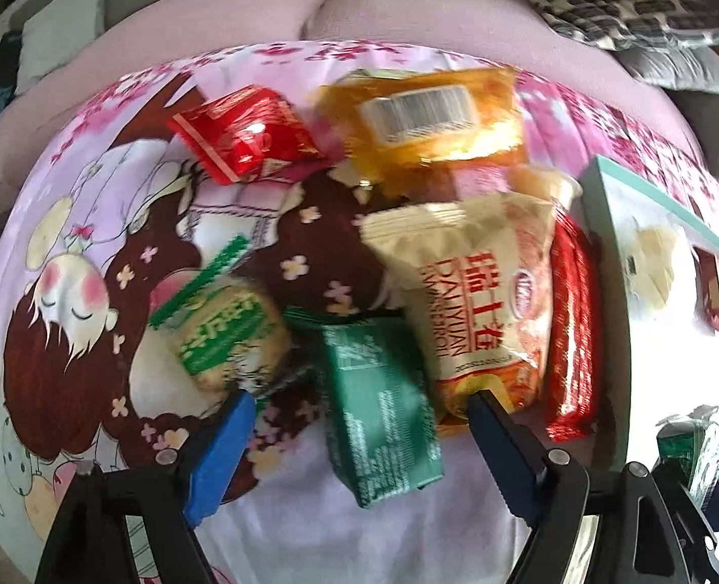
1. So how far away from us is the spot at pixel column 441, row 167 in this picture?
A. 78 mm
B. 44 mm
C. 140 mm
C
2. So how far away from us is the spot at pixel column 437, row 369 in this picture?
A. 389 mm
B. 199 mm
C. 102 mm
C
3. So how far away from us is the spot at pixel column 163, row 402 in this picture?
A. 237 mm
B. 802 mm
C. 436 mm
D. 129 mm
D
4. So how far away from us is the spot at pixel column 331, row 367 in this picture?
A. 414 mm
B. 103 mm
C. 206 mm
B
5. So how far away from us is the spot at pixel column 551, row 399 in this picture?
A. 185 mm
B. 107 mm
B
